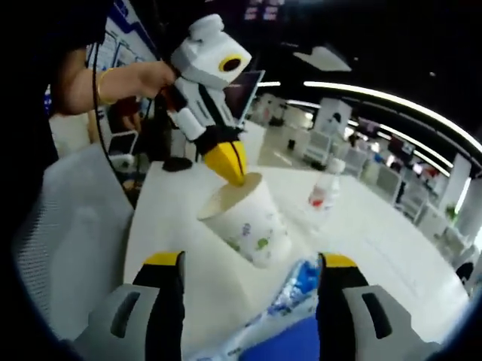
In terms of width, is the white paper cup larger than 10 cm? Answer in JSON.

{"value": false}

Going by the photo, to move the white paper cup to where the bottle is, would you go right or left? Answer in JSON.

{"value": "right"}

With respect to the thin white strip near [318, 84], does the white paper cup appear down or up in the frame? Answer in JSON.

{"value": "down"}

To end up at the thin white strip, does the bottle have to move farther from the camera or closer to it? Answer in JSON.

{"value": "farther"}

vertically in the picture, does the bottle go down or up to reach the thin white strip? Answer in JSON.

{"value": "up"}

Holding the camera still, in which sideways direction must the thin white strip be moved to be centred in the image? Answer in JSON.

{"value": "left"}

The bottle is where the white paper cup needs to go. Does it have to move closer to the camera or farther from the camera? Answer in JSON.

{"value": "farther"}

